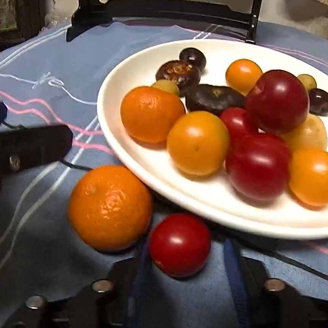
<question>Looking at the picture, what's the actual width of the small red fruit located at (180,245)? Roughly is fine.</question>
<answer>about 3 centimeters</answer>
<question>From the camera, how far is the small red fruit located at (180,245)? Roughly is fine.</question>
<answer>about 10 centimeters</answer>
